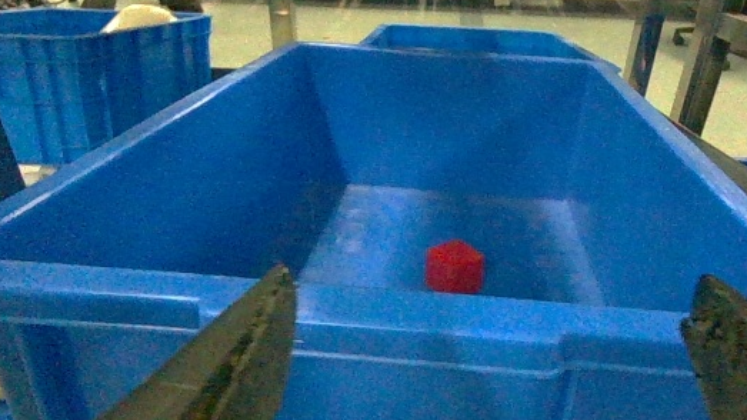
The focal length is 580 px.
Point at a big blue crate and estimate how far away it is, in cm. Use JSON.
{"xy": [70, 86], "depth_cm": 67.7}
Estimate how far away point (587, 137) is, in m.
0.610
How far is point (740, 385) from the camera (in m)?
0.084
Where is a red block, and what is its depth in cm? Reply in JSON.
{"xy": [453, 262], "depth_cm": 47.1}
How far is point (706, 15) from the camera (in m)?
0.962
